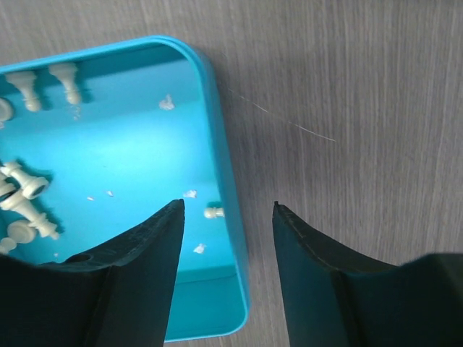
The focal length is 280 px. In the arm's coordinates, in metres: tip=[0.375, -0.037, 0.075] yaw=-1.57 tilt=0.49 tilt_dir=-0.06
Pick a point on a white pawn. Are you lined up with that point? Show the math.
White pawn: pixel (211, 212)
Going straight down, the gripper lands at: (227, 202)
Offset right in the picture ~ -0.011 m
Offset up in the picture ~ -0.031 m
Picture right, in the arm's axes = (cos(yaw), sin(yaw)) = (cos(-1.57), sin(-1.57)) = (0.001, -1.000)
Picture up, in the arm's axes = (-sin(yaw), cos(yaw)) = (1.000, 0.001)
Move = offset right * picture right + offset up * picture up = -0.011 * (0.001, -1.000) + (-0.031) * (1.000, 0.001) = (-0.031, 0.011) m
Target = tip + move = (0.375, -0.037) + (-0.031, 0.011) = (0.344, -0.026) m
Distance to move = sqrt((-0.031)**2 + 0.011**2) = 0.033 m
Lined up (within 0.02 m)? 0.033 >= 0.02, so no
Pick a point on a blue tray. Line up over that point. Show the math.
Blue tray: pixel (135, 148)
Going straight down, the gripper lands at: (227, 202)
Offset right in the picture ~ -0.064 m
Offset up in the picture ~ 0.014 m
Picture right, in the arm's axes = (cos(yaw), sin(yaw)) = (cos(-1.57), sin(-1.57)) = (0.001, -1.000)
Picture up, in the arm's axes = (-sin(yaw), cos(yaw)) = (1.000, 0.001)
Move = offset right * picture right + offset up * picture up = -0.064 * (0.001, -1.000) + 0.014 * (1.000, 0.001) = (0.014, 0.064) m
Target = tip + move = (0.375, -0.037) + (0.014, 0.064) = (0.389, 0.027) m
Distance to move = sqrt(0.014**2 + 0.064**2) = 0.066 m
Already lined up (within 0.02 m)? 0.066 >= 0.02, so no
